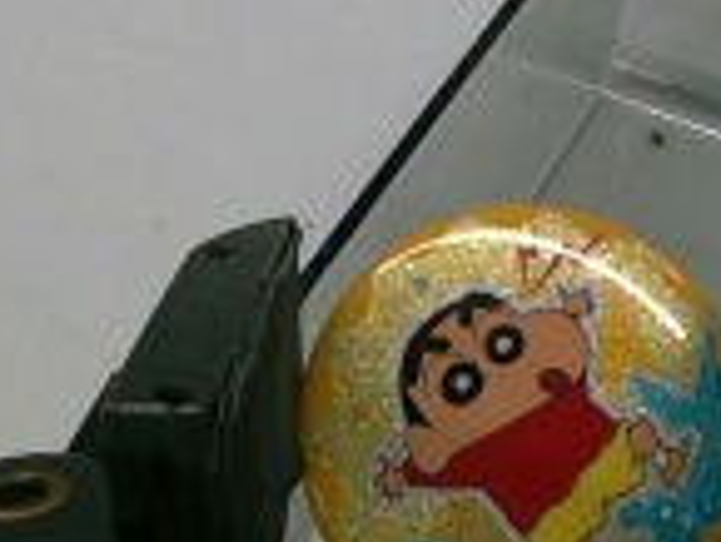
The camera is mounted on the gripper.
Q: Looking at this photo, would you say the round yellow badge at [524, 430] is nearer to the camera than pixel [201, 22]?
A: Yes
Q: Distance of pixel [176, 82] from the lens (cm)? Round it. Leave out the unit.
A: 20
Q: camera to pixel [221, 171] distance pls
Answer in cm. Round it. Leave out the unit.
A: 19
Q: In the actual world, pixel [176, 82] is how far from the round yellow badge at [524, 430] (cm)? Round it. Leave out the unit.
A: 13
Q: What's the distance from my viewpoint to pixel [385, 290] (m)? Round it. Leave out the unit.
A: 0.09
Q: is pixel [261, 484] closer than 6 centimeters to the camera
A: No
